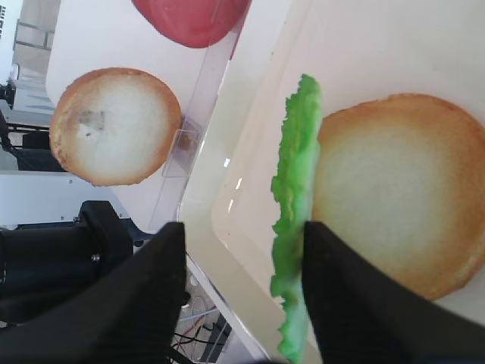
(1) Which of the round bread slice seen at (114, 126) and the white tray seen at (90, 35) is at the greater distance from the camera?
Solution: white tray
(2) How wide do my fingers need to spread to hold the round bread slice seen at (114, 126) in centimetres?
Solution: 9.0
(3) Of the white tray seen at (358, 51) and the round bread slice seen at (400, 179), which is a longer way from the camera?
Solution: white tray
